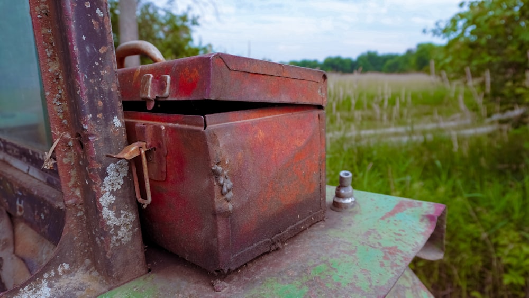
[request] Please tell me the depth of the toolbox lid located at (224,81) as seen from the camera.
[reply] Around 41.3 cm.
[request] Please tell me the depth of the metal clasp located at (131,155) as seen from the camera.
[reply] Around 43.1 cm.
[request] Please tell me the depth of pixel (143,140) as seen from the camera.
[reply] Around 45.7 cm.
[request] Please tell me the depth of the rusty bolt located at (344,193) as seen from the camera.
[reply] Around 65.5 cm.
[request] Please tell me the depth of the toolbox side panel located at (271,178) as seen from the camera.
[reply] Around 49.3 cm.
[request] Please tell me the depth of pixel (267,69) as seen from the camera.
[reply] Around 46.4 cm.
